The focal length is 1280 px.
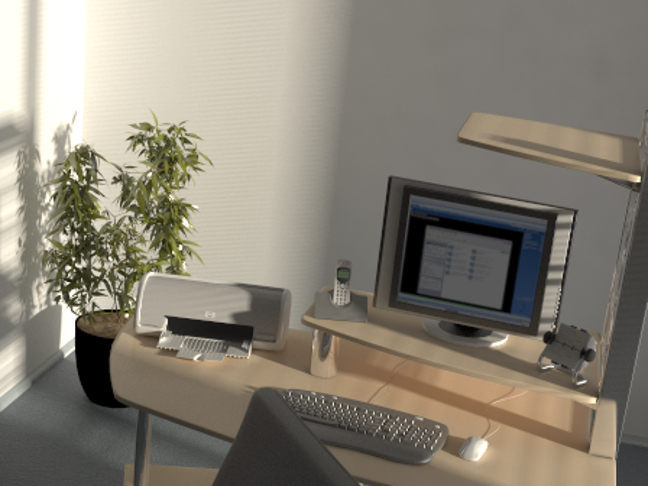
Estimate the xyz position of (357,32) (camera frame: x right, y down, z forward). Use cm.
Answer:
(14, -80, 502)

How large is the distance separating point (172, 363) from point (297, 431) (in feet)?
3.81

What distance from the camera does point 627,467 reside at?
16.2 ft

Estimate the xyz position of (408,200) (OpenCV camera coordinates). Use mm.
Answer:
(230, -114, 3481)

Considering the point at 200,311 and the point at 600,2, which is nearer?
the point at 200,311

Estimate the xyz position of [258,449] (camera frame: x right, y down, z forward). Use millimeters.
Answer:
(-133, 415, 2580)

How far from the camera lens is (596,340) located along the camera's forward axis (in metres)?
3.67

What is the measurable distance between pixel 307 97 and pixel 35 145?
105 centimetres

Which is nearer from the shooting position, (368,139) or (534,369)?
(534,369)

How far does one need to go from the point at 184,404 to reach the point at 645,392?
2.47 meters

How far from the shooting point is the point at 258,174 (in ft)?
17.2

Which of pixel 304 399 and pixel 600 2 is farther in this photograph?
pixel 600 2

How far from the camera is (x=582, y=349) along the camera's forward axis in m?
3.28

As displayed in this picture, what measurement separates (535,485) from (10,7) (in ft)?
8.48

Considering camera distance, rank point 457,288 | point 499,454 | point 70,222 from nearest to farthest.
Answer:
point 499,454 < point 457,288 < point 70,222

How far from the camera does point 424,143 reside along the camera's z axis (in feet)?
16.6

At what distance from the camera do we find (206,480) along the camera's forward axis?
390cm

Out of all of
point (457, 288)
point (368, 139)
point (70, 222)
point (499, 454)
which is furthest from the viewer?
point (368, 139)

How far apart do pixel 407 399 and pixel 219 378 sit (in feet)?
1.70

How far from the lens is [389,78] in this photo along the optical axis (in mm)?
5040

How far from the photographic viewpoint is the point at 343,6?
16.4 feet

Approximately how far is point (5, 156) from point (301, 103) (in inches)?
45.6

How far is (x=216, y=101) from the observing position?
5216 mm
